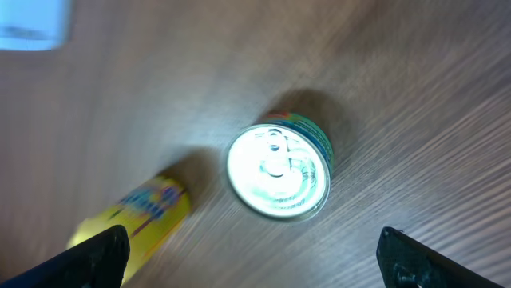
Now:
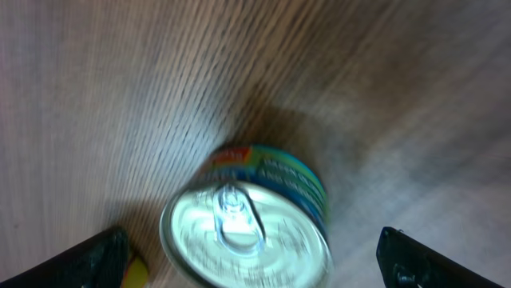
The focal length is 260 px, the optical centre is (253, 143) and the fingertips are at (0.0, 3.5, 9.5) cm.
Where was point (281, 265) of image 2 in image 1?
[297, 190]
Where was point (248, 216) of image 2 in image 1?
[284, 150]
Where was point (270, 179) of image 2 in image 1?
[301, 129]
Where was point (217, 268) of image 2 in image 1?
[254, 189]
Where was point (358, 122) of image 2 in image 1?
[360, 106]
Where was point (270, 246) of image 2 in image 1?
[293, 173]
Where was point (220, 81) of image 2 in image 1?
[278, 69]
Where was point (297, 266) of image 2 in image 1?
[307, 192]
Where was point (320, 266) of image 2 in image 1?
[322, 192]
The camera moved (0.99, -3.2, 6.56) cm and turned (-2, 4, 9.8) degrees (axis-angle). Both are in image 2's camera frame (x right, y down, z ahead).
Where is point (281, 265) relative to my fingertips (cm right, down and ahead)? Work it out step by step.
In image 1: (297, 190)
Lens distortion: small
With the camera's turn undone = (297, 190) rotated by (2, -4, -9.8) degrees = (285, 174)
Disparity in y = 174 - 265 = -91 px
Pixels from centre = 174 - 143 = 31 px
Depth = (focal length × move down - pixels from centre × move ahead) / disparity = (260 × (-3.2) - 31 × 6.56) / (-91) = (-832 - 203.36) / (-91) = -1035.36 / (-91) = 11.4 cm
Right of the camera = (x - centre x) × depth / focal length = (281 - 253) × 11.4 / 260 = 1.2 cm
Down from the camera = (y - centre y) × depth / focal length = (265 - 143) × 11.4 / 260 = 5.3 cm
Offset = (right, down, depth) - fingertips = (1.2, 5.3, 11.4) - (0.0, 3.5, 9.5) = (1.2, 1.8, 1.9) cm
Would the fingertips close on that exact spot? no
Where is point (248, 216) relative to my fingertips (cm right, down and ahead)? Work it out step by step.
In image 1: (284, 150)
Lens distortion: small
With the camera's turn undone = (284, 150) rotated by (2, -4, -9.8) degrees = (266, 137)
Disparity in y = 137 - 216 = -79 px
Pixels from centre = 137 - 143 = -6 px
Depth = (focal length × move down - pixels from centre × move ahead) / disparity = (260 × (-3.2) - (-6) × 6.56) / (-79) = (-832 - (-39.36)) / (-79) = -792.64 / (-79) = 10.0 cm
Right of the camera = (x - centre x) × depth / focal length = (248 - 253) × 10.0 / 260 = -0.2 cm
Down from the camera = (y - centre y) × depth / focal length = (216 - 143) × 10.0 / 260 = 2.8 cm
Offset = (right, down, depth) - fingertips = (-0.2, 2.8, 10.0) - (0.0, 3.5, 9.5) = (-0.2, -0.7, 0.5) cm
Would the fingertips close on that exact spot? maybe
